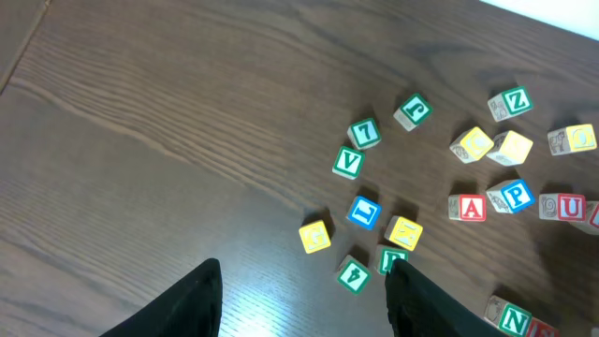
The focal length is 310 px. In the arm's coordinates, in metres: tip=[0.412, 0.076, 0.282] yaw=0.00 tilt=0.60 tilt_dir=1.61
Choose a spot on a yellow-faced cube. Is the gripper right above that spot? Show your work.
Yellow-faced cube: pixel (313, 232)
Spot straight below the gripper: (306, 229)
Offset right in the image ≈ 0.008 m
Offset up in the image ≈ -0.003 m
Image right, in the arm's axes = (cos(yaw), sin(yaw)) = (cos(0.00), sin(0.00)) = (1.000, 0.000)
Image up, in the arm's axes = (-sin(yaw), cos(yaw)) = (0.000, 1.000)
Move = offset right · image right + offset up · image up = 0.008 · (1.000, 0.000) + (-0.003) · (0.000, 1.000) = (0.008, -0.003) m
Goal = tip + move = (0.412, 0.076) + (0.008, -0.003) = (0.420, 0.073) m
Length of the move = √(0.008² + (-0.003)²) = 0.009 m
Lined up (within 0.02 m)? 0.009 < 0.02, so yes
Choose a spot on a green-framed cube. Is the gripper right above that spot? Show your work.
Green-framed cube: pixel (362, 131)
Spot straight below the gripper: (306, 229)
Offset right in the image ≈ 0.066 m
Offset up in the image ≈ 0.116 m
Image right, in the arm's axes = (cos(yaw), sin(yaw)) = (cos(0.00), sin(0.00)) = (1.000, 0.000)
Image up, in the arm's axes = (-sin(yaw), cos(yaw)) = (0.000, 1.000)
Move = offset right · image right + offset up · image up = 0.066 · (1.000, 0.000) + 0.116 · (0.000, 1.000) = (0.066, 0.116) m
Goal = tip + move = (0.412, 0.076) + (0.066, 0.116) = (0.478, 0.192) m
Length of the move = √(0.066² + 0.116²) = 0.133 m
Lined up (within 0.02 m)? 0.133 ≥ 0.02, so no
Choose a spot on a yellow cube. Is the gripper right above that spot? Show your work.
Yellow cube: pixel (404, 230)
Spot straight below the gripper: (306, 229)
Offset right in the image ≈ 0.112 m
Offset up in the image ≈ 0.000 m
Image right, in the arm's axes = (cos(yaw), sin(yaw)) = (cos(0.00), sin(0.00)) = (1.000, 0.000)
Image up, in the arm's axes = (-sin(yaw), cos(yaw)) = (0.000, 1.000)
Move = offset right · image right + offset up · image up = 0.112 · (1.000, 0.000) + 0.000 · (0.000, 1.000) = (0.112, 0.000) m
Goal = tip + move = (0.412, 0.076) + (0.112, 0.000) = (0.524, 0.076) m
Length of the move = √(0.112² + 0.000²) = 0.112 m
Lined up (within 0.02 m)? 0.112 ≥ 0.02, so no
